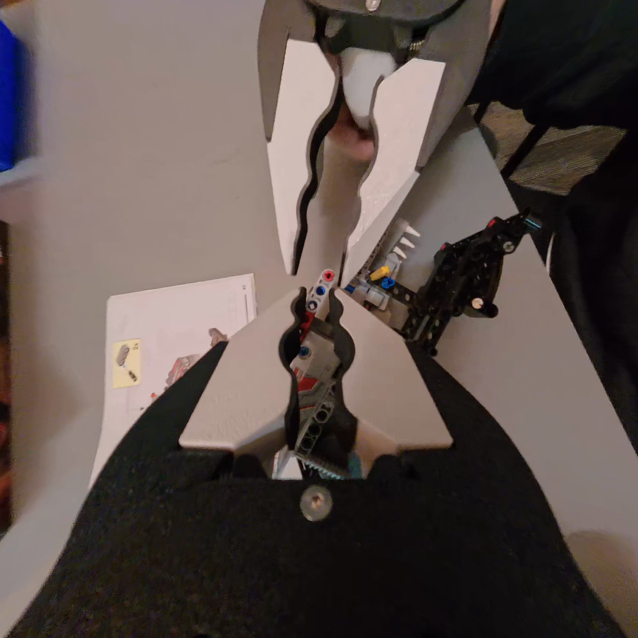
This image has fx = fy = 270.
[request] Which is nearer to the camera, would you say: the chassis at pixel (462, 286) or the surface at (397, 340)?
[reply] The surface at (397, 340)
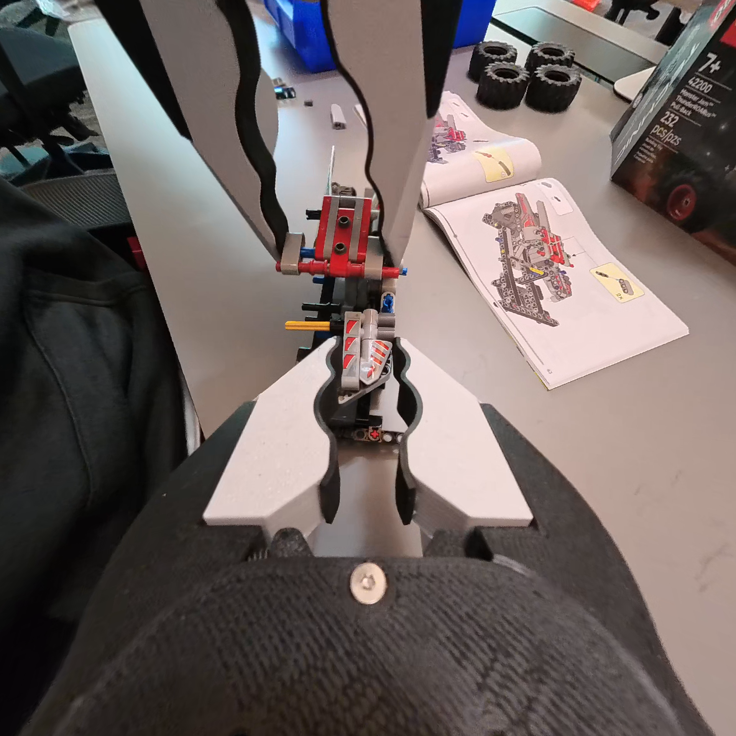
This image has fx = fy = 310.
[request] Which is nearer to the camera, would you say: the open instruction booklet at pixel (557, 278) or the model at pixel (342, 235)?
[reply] The model
